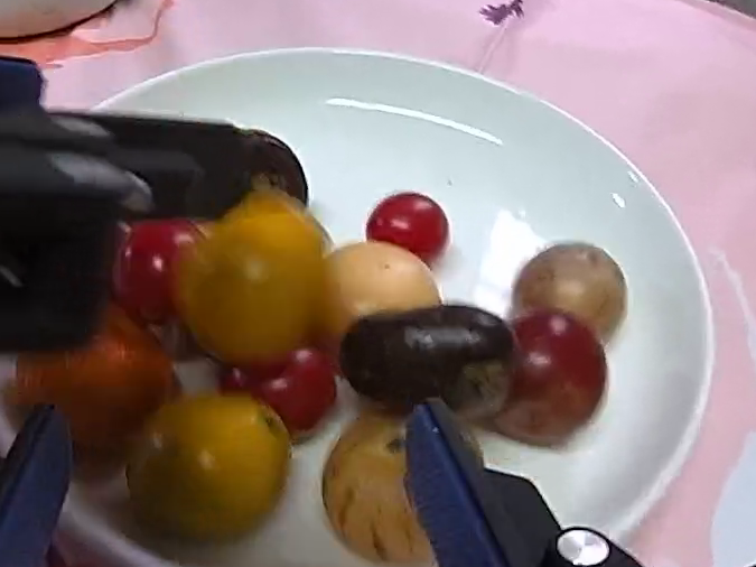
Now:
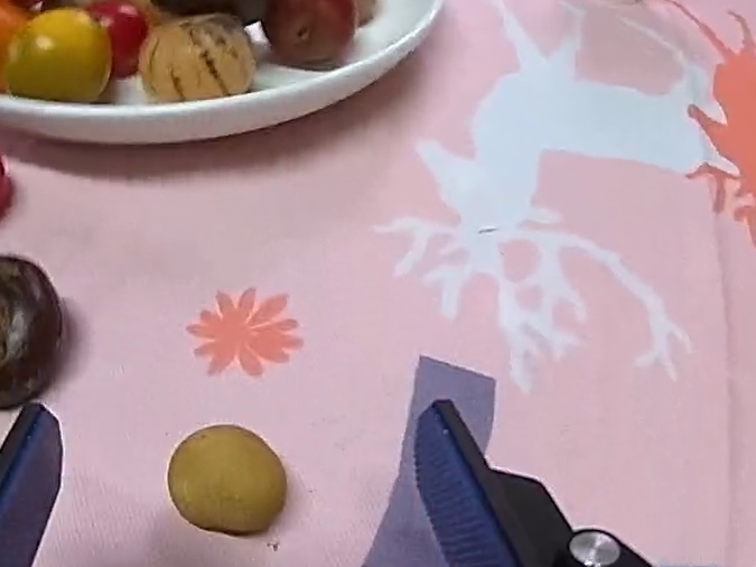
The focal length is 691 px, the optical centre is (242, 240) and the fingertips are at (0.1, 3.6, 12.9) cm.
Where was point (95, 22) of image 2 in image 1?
[269, 414]
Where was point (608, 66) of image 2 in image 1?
out of view
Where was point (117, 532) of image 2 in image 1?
out of view
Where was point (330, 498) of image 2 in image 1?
out of view
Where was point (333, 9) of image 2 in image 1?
[580, 390]
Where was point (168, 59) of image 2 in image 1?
[369, 506]
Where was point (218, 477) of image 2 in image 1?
out of view
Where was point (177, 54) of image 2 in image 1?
[381, 502]
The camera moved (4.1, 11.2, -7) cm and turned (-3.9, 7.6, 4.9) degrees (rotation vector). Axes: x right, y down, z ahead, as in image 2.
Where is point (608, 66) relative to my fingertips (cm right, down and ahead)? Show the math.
Same point in image 1: out of view, so can't triangulate
Estimated depth: about 28.5 cm
Right of the camera: about 17.2 cm
Down from the camera: about -8.2 cm
From the fingertips = (right, down, depth) - fingertips = (17.2, -8.2, 28.5) - (0.1, 3.6, 12.9) = (17.1, -11.8, 15.6) cm
Is that point where the fingertips would close? no
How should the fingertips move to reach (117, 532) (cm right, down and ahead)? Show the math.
Same point in image 1: out of view, so can't triangulate
Estimated depth: about 15.7 cm
Right of the camera: about -3.1 cm
Down from the camera: about 7.2 cm
From the fingertips = (right, down, depth) - fingertips = (-3.1, 7.2, 15.7) - (0.1, 3.6, 12.9) = (-3.2, 3.6, 2.8) cm
Is that point where the fingertips would close? no
